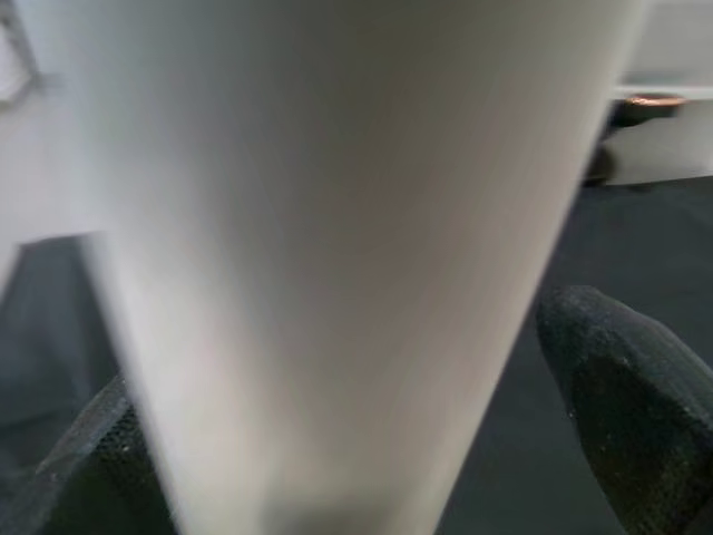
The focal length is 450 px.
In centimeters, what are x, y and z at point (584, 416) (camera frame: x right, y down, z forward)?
(3.8, 2.6, 7.6)

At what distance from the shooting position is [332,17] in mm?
43

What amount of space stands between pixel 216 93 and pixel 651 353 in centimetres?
7.0

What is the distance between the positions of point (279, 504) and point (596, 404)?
2.07 inches

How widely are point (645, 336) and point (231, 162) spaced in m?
0.068

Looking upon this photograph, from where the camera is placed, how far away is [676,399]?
0.060 meters

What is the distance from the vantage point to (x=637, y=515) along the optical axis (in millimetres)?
66

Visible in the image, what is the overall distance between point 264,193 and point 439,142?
0.019 metres

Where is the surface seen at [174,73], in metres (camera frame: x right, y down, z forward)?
(-0.019, -0.020, 0.047)

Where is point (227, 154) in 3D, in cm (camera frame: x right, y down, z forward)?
(-1.3, -1.1, 4.5)

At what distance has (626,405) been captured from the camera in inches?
2.65

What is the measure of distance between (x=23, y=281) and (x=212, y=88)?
361 millimetres

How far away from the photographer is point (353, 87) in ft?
0.143

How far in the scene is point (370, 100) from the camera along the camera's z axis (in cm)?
4.4

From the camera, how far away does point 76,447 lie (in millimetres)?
60

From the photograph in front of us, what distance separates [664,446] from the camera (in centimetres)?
6.1

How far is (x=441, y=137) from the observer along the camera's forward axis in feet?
0.157
